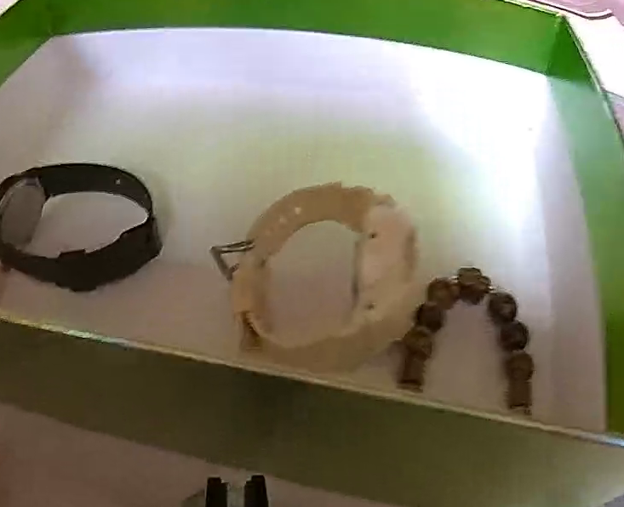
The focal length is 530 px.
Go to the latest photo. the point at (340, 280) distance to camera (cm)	19.3
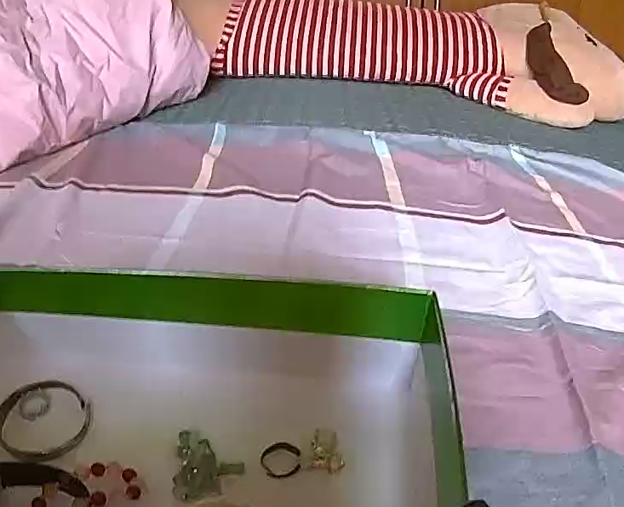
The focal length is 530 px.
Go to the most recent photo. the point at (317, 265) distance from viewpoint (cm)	41.3
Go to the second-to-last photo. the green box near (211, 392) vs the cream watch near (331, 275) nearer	green box
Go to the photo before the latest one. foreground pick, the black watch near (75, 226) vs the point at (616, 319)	point at (616, 319)
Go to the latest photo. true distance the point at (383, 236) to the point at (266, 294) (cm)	20.5
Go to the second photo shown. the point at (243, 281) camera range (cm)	27.1
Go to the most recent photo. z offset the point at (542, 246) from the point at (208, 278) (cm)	19.2
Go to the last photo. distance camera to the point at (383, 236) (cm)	45.7
